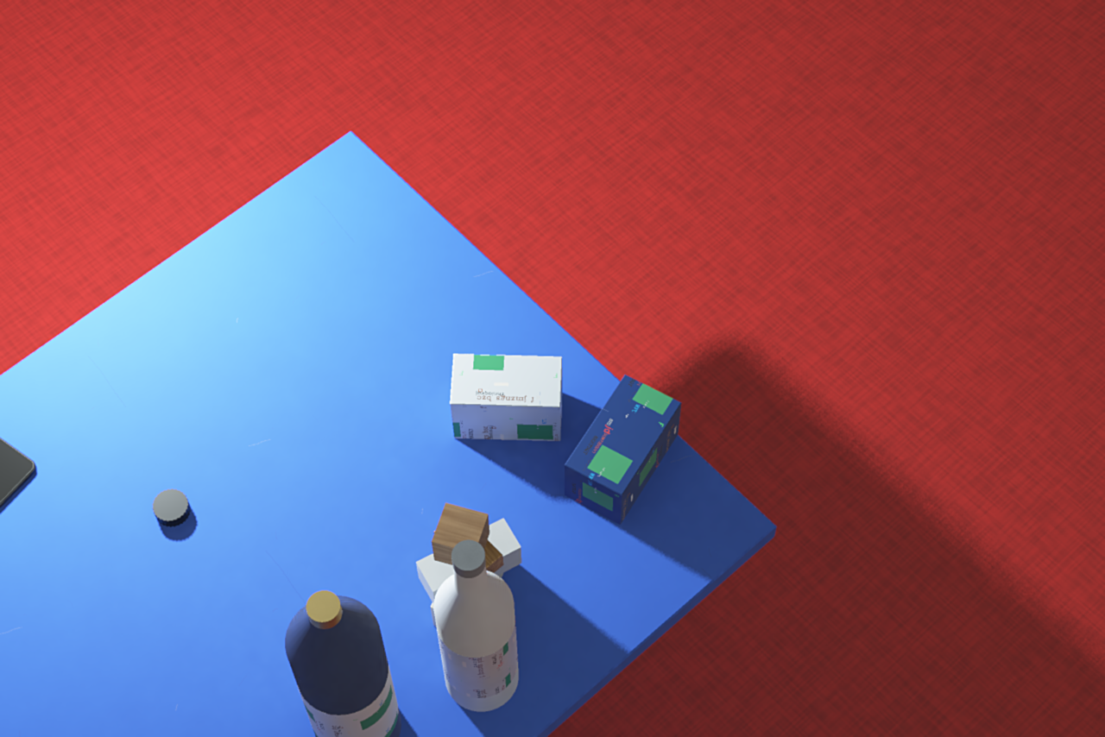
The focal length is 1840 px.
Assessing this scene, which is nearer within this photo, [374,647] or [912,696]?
[374,647]

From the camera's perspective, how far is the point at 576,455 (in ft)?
6.41

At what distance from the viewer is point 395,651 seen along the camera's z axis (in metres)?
1.92

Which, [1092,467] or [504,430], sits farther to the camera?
[1092,467]

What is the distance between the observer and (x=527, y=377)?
1.99 metres

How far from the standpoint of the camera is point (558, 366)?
2.00 metres

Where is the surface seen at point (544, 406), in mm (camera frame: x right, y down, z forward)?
(-9, 41, 1977)

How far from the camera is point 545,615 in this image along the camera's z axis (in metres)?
1.94

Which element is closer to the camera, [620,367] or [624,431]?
[624,431]

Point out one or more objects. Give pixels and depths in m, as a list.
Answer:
- block (458, 530): 1.813 m

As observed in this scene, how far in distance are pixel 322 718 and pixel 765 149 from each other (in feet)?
5.08

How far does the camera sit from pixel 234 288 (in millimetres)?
2148

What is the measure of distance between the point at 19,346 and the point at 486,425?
1.11 meters

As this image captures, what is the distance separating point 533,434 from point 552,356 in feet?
0.30

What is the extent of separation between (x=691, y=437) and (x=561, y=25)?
0.82m

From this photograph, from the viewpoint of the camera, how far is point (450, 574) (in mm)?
1867

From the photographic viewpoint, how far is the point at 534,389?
1987mm

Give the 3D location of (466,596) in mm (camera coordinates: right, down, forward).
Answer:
(-79, 209, 1688)
